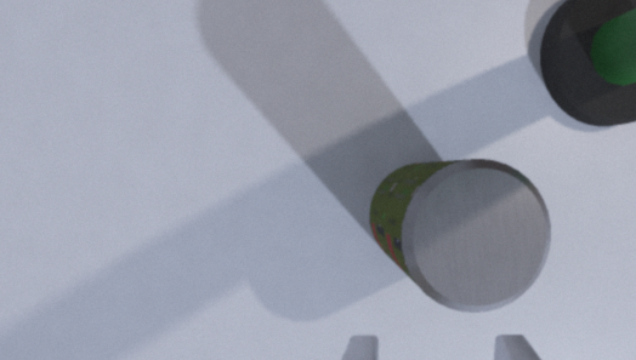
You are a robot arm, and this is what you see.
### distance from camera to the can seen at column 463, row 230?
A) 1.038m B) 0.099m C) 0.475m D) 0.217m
D

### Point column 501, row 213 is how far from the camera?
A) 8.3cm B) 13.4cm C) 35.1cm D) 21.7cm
D

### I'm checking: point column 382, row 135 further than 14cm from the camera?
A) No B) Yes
B

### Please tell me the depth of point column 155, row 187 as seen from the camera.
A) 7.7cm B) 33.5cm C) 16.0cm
B

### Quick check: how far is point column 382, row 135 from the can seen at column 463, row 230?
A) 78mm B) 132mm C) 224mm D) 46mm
B

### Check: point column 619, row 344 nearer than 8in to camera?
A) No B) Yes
A

